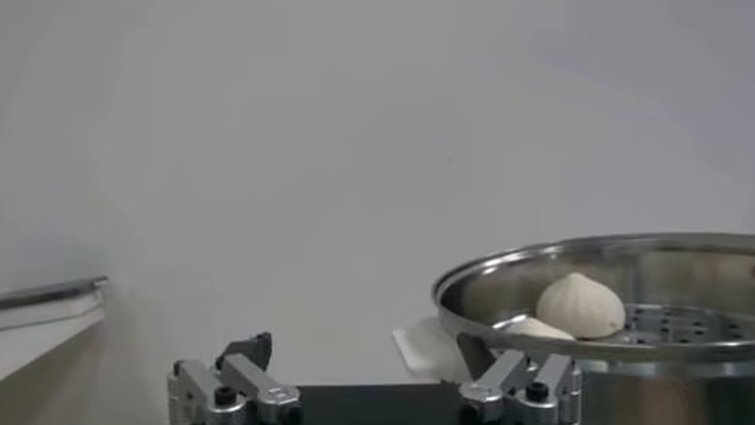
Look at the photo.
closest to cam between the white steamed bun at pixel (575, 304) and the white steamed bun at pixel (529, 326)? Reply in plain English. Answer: the white steamed bun at pixel (529, 326)
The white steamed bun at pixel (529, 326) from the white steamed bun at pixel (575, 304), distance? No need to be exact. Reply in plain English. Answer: About 9 cm, straight-line.
